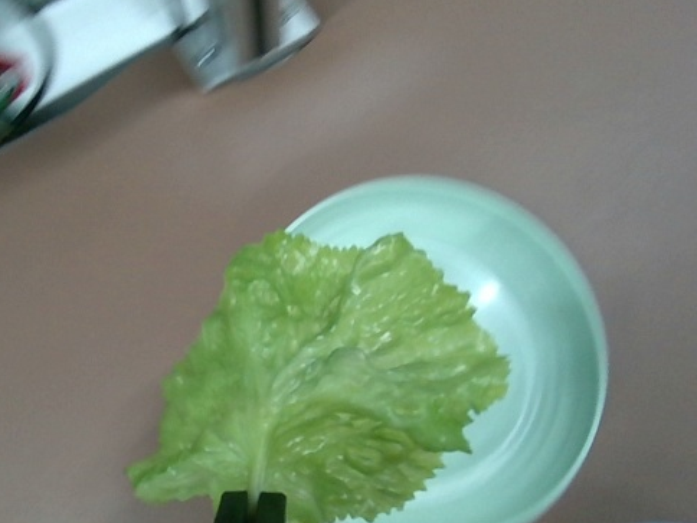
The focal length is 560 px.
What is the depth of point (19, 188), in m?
0.341
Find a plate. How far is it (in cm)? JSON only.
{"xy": [533, 300], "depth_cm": 31.4}
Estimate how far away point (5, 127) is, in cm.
34.2
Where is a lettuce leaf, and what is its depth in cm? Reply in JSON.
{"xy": [342, 368], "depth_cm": 16.3}
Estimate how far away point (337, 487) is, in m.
0.157
